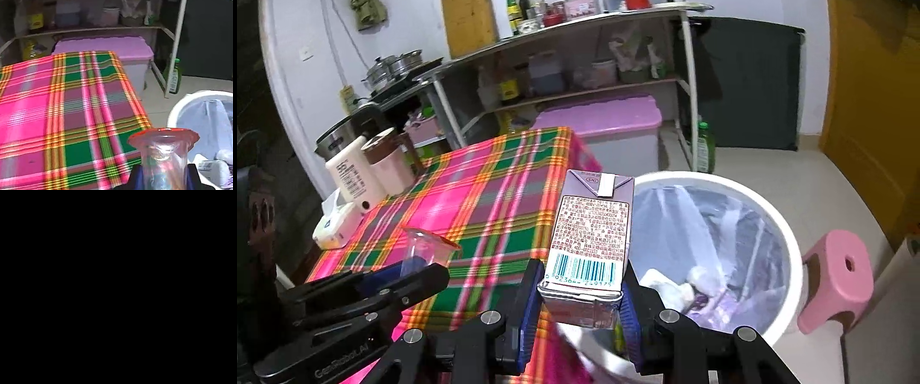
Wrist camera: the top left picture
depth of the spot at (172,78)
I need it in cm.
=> Somewhere near 112.8 centimeters.
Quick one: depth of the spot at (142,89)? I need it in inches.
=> Depth: 41.9 inches.
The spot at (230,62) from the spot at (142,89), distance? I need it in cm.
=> Roughly 82.2 centimeters.
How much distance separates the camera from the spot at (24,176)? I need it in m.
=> Approximately 0.202 meters.
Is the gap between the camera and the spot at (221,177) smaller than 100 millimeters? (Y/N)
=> N.
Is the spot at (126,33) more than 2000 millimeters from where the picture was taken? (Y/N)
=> N.
